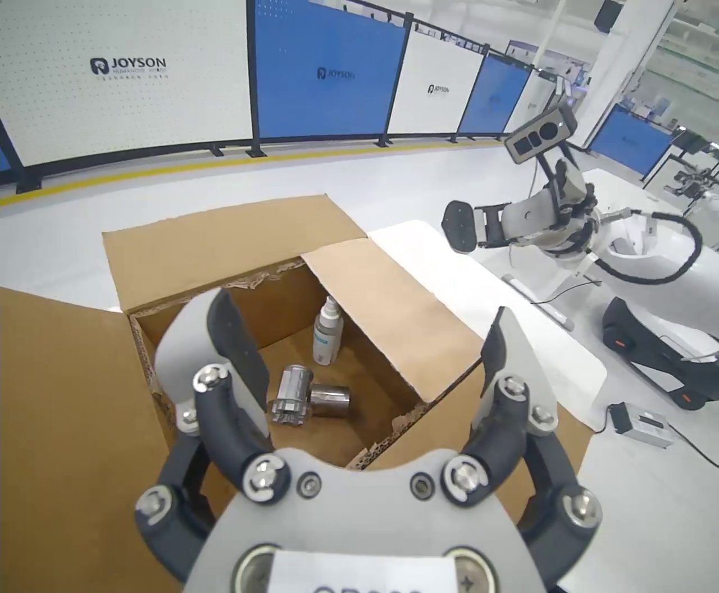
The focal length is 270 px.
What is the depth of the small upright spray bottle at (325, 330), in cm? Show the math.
Physical size ≈ 3.8 cm
Edges: (313, 328), (341, 333)
Apparent size = sqrt((341 - 313)^2 + (333 - 328)^2) = 28 px
Depth = focal length * physical size / apparent size = 270 * 3.8 / 28 = 36.6 cm
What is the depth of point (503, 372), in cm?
9.1
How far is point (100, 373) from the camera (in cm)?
18.3
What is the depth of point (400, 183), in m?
2.509
